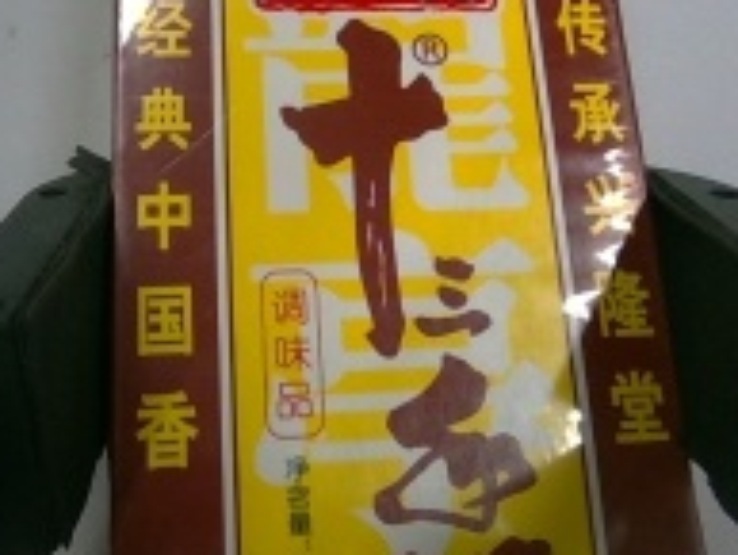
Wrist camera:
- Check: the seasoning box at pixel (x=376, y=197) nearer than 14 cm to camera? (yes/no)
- Yes.
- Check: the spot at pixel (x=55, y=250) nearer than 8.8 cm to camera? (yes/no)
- Yes.
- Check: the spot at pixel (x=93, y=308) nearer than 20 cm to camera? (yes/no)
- Yes.
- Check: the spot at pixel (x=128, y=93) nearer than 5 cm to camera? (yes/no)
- No.
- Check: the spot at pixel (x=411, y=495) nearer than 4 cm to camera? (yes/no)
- No.
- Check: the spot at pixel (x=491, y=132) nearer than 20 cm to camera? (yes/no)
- Yes.
